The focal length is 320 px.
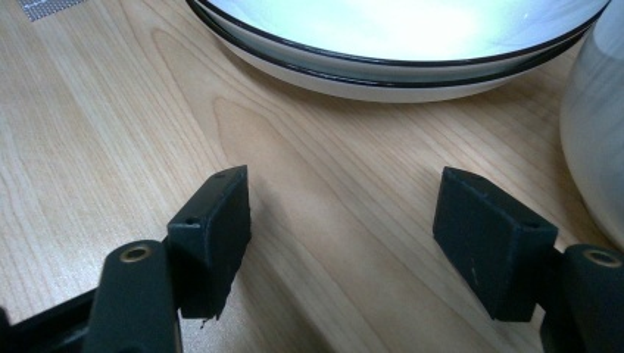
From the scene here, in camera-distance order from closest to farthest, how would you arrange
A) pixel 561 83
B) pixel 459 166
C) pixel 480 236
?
1. pixel 480 236
2. pixel 459 166
3. pixel 561 83

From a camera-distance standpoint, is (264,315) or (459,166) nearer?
(264,315)

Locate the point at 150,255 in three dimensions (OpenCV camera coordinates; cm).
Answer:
(-3.2, 1.6, 6.4)

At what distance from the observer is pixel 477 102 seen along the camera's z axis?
5.22 inches

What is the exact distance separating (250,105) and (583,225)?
127mm

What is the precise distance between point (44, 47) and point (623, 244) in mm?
232

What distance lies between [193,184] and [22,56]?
0.114m

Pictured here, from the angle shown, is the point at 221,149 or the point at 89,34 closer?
the point at 221,149

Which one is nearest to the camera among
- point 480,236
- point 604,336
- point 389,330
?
point 604,336

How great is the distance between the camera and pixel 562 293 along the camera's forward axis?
2.26 inches

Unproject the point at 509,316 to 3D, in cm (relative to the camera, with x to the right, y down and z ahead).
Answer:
(4.1, 2.9, 6.6)

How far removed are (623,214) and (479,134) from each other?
0.057 metres

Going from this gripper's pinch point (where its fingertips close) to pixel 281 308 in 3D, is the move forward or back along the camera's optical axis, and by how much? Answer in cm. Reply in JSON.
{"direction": "back", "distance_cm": 1.9}

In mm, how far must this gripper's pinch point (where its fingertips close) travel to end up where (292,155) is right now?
23

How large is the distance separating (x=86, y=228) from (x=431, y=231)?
0.377 ft

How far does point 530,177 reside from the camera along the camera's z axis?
115mm

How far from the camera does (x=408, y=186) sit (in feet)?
0.372

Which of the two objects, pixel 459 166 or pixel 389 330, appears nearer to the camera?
pixel 389 330

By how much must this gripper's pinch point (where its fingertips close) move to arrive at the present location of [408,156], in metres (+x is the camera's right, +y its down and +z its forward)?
(0.027, -0.014, 0.007)

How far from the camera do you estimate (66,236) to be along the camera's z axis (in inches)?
4.13

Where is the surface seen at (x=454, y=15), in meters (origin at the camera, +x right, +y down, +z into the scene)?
(0.063, -0.071, 0.140)

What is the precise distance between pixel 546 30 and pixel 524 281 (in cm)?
9.3

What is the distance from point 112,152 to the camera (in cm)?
12.1

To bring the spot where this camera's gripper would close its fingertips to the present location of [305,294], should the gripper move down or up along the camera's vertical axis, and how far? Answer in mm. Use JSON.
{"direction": "down", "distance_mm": 29}

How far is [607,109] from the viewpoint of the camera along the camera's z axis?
7.4cm

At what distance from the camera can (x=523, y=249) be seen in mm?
60

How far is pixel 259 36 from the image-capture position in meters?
0.093
